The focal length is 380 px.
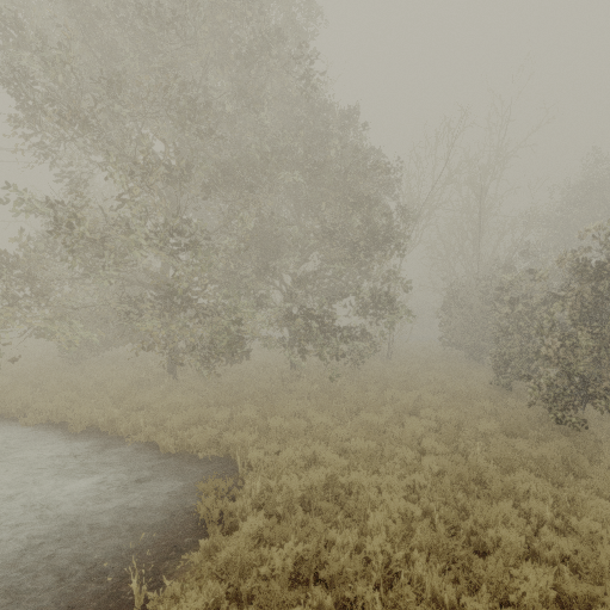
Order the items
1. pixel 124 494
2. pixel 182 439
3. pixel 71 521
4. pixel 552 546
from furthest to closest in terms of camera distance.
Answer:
pixel 182 439 > pixel 124 494 > pixel 71 521 > pixel 552 546

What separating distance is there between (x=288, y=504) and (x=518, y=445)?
6128 mm

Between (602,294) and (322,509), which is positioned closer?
(322,509)

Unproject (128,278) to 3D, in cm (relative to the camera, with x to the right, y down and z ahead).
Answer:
(-665, -96, 1508)

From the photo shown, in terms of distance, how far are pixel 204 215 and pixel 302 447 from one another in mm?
14461

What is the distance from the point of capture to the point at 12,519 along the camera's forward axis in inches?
263

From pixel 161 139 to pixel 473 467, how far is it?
11662 millimetres

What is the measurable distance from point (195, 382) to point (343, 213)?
27.1ft

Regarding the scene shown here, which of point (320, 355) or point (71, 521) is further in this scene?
point (320, 355)

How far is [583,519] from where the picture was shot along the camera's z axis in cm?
541

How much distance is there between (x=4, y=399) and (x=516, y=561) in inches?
538

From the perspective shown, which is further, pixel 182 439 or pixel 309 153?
pixel 309 153

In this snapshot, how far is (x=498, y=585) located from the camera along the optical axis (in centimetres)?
447

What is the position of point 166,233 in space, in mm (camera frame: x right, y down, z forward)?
(-3411, -1763, 9866)

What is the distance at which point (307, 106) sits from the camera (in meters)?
14.4

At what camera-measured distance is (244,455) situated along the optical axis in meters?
8.00

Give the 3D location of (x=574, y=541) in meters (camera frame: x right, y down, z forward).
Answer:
(4.07, 3.57, 5.36)

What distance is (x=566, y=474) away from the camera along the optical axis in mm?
7940

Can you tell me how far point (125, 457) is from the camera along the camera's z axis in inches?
357

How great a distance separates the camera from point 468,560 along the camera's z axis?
534cm

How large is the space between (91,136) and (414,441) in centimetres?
1119

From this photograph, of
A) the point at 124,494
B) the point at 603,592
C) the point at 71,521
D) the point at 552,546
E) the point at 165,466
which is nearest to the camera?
the point at 603,592

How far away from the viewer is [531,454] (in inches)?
349
